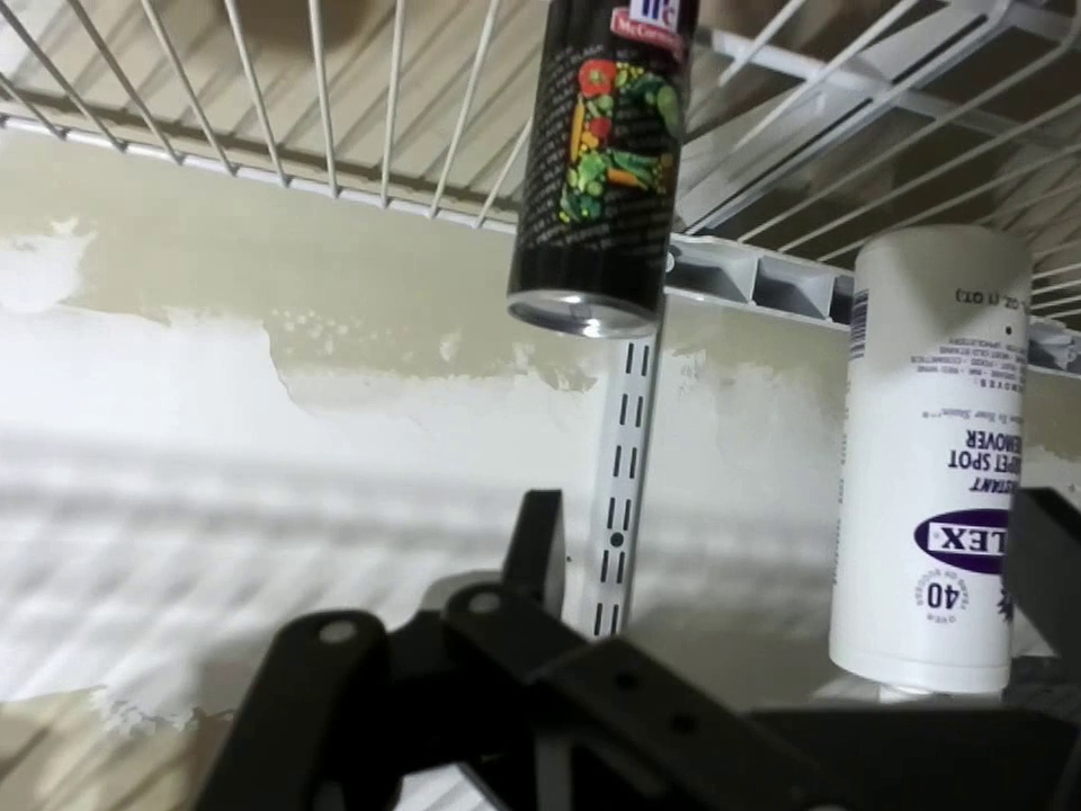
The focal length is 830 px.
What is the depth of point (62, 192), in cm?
42.5
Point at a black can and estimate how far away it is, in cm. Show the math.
Pixel: (601, 170)
Edges: (529, 152), (678, 173)
Size in pixels = sqrt((678 - 529)^2 + (173 - 152)^2) = 150 px
True size: about 3.8 cm
Depth = focal length * true size / size in pixels = 830 * 3.8 / 150 = 21.0 cm
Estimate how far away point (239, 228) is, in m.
0.450
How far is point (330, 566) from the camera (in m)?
0.455
